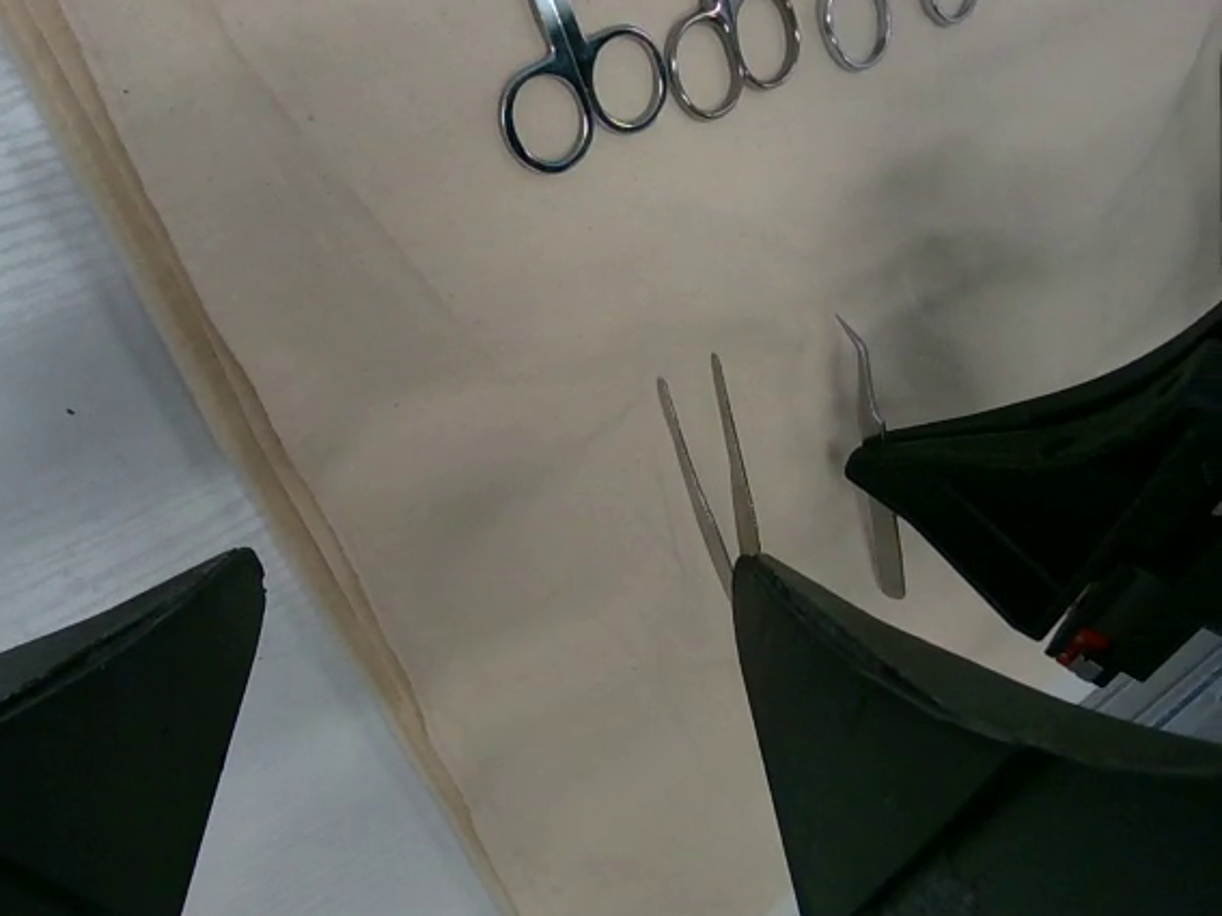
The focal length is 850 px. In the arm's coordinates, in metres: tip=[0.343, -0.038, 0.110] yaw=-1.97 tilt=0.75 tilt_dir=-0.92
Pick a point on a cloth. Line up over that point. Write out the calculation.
Cloth: at (425, 332)
Spot straight below the gripper: (369, 457)
Error right in the image: about 0.017 m
Error up in the image: about 0.034 m
Image right, in the arm's axes = (cos(yaw), sin(yaw)) = (cos(-1.97), sin(-1.97)) = (-0.389, -0.921)
Image up, in the arm's axes = (-sin(yaw), cos(yaw)) = (0.921, -0.389)
Move = error right * image right + error up * image up = 0.017 * (-0.389, -0.921) + 0.034 * (0.921, -0.389) = (0.025, -0.029) m
New position = tip + move = (0.343, -0.038) + (0.025, -0.029) = (0.368, -0.067) m
Length of the move = sqrt(0.025^2 + (-0.029)^2) = 0.038 m
Lined up to begin with (within 0.02 m)? 0.038 >= 0.02, so no
